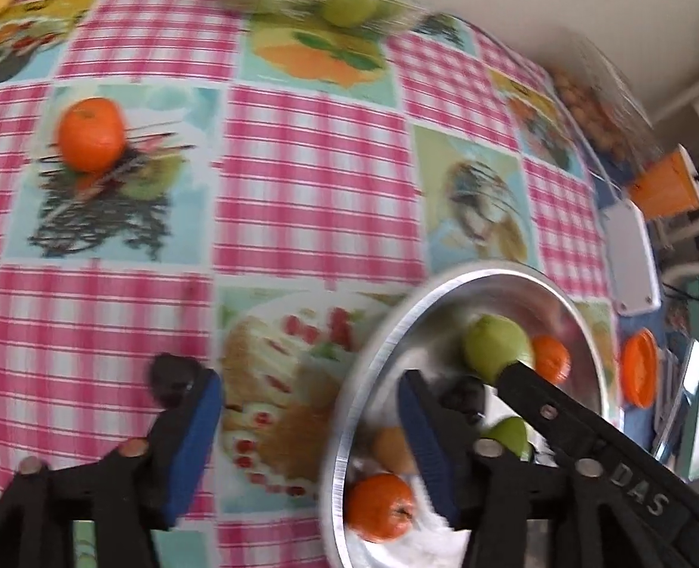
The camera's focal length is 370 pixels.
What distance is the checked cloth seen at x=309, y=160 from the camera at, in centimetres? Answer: 20.7
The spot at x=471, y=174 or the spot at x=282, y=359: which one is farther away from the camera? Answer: spot at x=471, y=174
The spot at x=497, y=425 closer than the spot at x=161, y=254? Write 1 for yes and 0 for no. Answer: 0
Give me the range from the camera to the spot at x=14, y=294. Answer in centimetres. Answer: 12.7
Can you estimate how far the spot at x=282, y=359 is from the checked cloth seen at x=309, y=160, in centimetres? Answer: 11.5
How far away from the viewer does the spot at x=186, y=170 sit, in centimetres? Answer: 17.8
